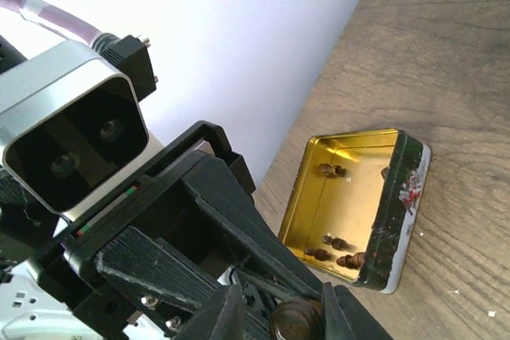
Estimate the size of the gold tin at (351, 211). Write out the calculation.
Real span ≈ 17.9 cm
Edge pixels: (334, 275), (373, 130)
Span in the image = √((373 - 334)² + (275 - 130)²) = 150 px
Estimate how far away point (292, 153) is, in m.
0.666
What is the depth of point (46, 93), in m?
0.101
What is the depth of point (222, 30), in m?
0.666
